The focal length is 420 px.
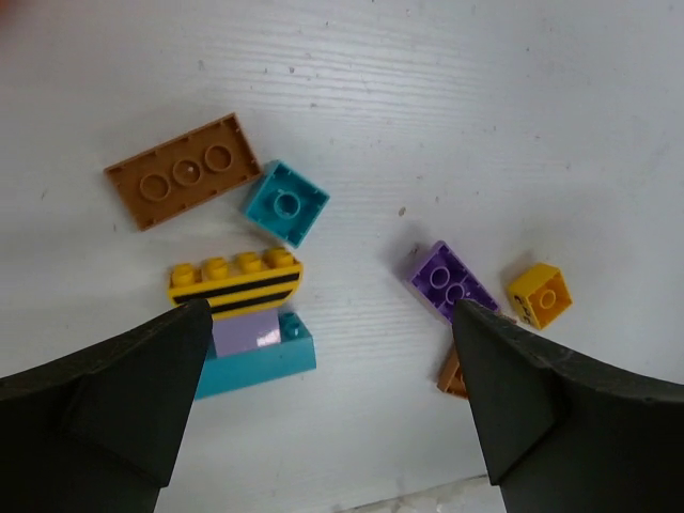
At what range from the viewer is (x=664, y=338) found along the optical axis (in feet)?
1.197

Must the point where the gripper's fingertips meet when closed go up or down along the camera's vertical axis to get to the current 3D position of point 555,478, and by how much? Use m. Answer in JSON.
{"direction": "down", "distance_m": 0.025}

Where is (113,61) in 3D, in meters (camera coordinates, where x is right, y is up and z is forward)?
(-0.103, 0.089, 0.184)

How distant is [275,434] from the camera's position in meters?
0.254

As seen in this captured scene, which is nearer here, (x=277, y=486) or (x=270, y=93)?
(x=270, y=93)

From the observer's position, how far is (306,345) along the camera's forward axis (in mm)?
213

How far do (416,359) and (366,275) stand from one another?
7.2cm

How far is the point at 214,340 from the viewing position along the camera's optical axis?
0.197 m

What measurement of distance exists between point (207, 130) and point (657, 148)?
321mm

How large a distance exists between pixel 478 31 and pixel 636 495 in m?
0.248

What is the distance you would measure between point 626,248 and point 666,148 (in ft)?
0.262

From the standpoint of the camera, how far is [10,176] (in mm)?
180

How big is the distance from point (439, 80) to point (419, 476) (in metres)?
0.268

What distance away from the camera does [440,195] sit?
0.838 ft

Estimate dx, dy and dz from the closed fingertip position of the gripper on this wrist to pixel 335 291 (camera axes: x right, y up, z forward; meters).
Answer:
(0.000, -0.001, 0.097)

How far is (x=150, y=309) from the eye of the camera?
0.213m

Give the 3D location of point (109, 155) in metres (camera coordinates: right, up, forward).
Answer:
(-0.109, 0.049, 0.191)

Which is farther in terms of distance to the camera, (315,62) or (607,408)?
(315,62)

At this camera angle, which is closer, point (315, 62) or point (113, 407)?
point (113, 407)

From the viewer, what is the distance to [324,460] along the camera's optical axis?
0.891ft

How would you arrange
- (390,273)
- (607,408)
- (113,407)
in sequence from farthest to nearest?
(390,273), (113,407), (607,408)

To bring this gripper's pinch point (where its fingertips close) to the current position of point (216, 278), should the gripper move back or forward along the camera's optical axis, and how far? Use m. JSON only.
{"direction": "forward", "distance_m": 0.044}

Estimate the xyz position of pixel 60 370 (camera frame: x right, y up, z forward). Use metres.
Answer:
(-0.059, -0.022, 0.085)

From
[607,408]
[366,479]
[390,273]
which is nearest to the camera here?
[607,408]

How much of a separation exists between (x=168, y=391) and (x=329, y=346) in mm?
143

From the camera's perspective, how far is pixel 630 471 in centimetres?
6.1

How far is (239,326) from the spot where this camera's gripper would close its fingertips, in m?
0.068
